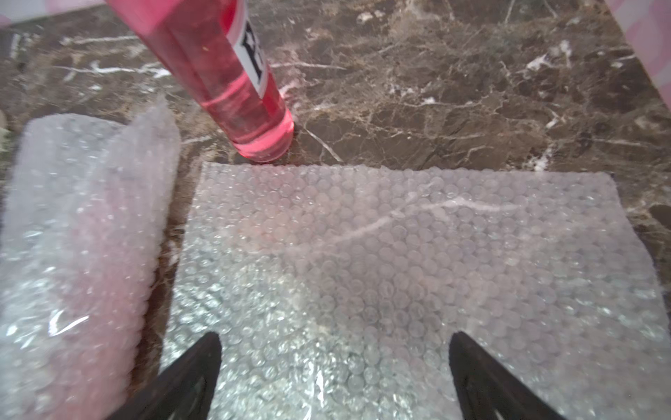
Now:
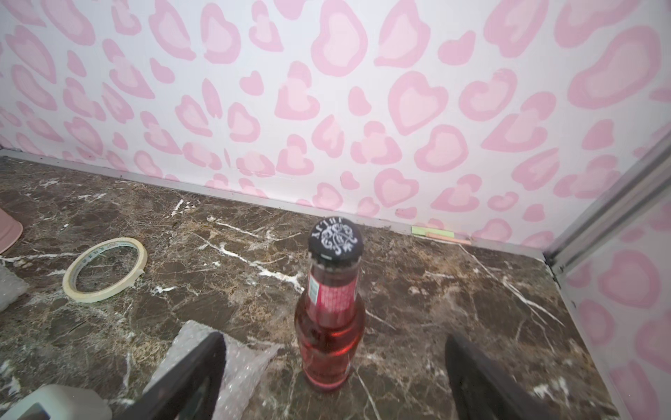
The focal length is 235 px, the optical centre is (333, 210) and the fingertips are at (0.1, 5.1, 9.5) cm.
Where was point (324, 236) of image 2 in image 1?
out of view
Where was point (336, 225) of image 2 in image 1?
out of view
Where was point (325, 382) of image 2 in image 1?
[251, 136]
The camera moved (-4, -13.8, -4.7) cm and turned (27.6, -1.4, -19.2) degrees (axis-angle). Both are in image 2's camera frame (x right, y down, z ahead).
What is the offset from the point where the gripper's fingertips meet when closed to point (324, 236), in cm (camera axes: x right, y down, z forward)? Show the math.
Match in image 1: out of view, so can't triangulate
Estimated depth ≈ 11.4 cm
Right of the camera ≈ -0.4 cm
Down from the camera ≈ 1.1 cm
From the fingertips = (right, down, depth) - fingertips = (-0.4, 1.1, 11.4) - (0.1, 5.1, 9.5) = (-0.5, -4.0, 1.9) cm
Would closing now pinch that exact spot? no
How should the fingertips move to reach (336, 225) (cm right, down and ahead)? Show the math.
Match in image 1: out of view, so can't triangulate
Estimated depth ≈ 11.9 cm
Right of the camera = (x - centre x) × depth / focal length = (336 - 333) × 11.9 / 235 = 0.2 cm
Down from the camera = (y - centre y) × depth / focal length = (225 - 210) × 11.9 / 235 = 0.8 cm
From the fingertips = (right, down, depth) - fingertips = (0.2, 0.8, 11.9) - (0.1, 5.1, 9.5) = (0.1, -4.3, 2.4) cm
Would closing now pinch that exact spot? no
